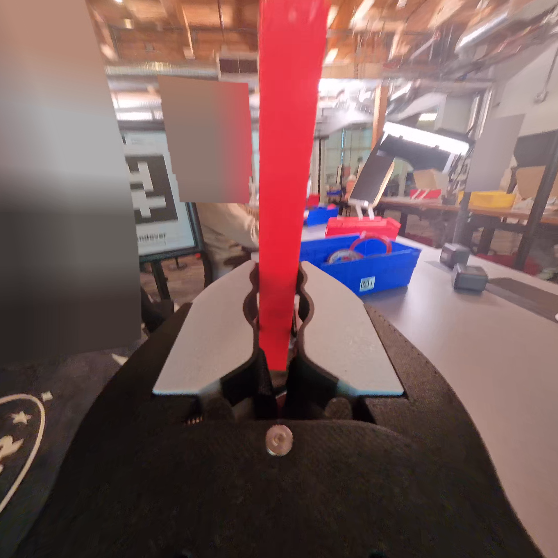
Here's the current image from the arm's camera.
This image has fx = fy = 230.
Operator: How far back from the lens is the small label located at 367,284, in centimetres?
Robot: About 56.4 centimetres.
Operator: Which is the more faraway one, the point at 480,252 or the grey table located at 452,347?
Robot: The point at 480,252.
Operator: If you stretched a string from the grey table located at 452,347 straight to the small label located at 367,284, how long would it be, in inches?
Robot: About 8.4 inches.
